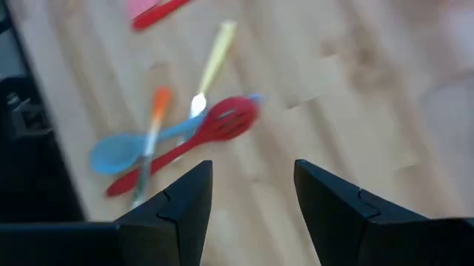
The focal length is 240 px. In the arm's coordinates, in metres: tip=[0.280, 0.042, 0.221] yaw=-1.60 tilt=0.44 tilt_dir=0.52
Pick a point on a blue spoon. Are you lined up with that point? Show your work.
Blue spoon: pixel (114, 154)
Spot straight below the gripper: (284, 147)
Offset right in the image ≈ -0.253 m
Offset up in the image ≈ -0.013 m
Image right, in the arm's axes = (cos(yaw), sin(yaw)) = (cos(-1.60), sin(-1.60)) = (-0.029, -1.000)
Image up, in the arm's axes = (-sin(yaw), cos(yaw)) = (1.000, -0.029)
Move = offset right · image right + offset up · image up = -0.253 · (-0.029, -1.000) + (-0.013) · (1.000, -0.029) = (-0.006, 0.253) m
Goal = tip + move = (0.280, 0.042) + (-0.006, 0.253) = (0.274, 0.295) m
Length of the move = √((-0.006)² + 0.253²) = 0.253 m
Lined up (within 0.02 m)? 0.253 ≥ 0.02, so no
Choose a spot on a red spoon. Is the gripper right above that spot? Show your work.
Red spoon: pixel (229, 119)
Spot straight below the gripper: (284, 147)
Offset right in the image ≈ -0.070 m
Offset up in the image ≈ 0.038 m
Image right, in the arm's axes = (cos(yaw), sin(yaw)) = (cos(-1.60), sin(-1.60)) = (-0.029, -1.000)
Image up, in the arm's axes = (-sin(yaw), cos(yaw)) = (1.000, -0.029)
Move = offset right · image right + offset up · image up = -0.070 · (-0.029, -1.000) + 0.038 · (1.000, -0.029) = (0.040, 0.069) m
Goal = tip + move = (0.280, 0.042) + (0.040, 0.069) = (0.320, 0.111) m
Length of the move = √(0.040² + 0.069²) = 0.080 m
Lined up (within 0.02 m)? 0.080 ≥ 0.02, so no
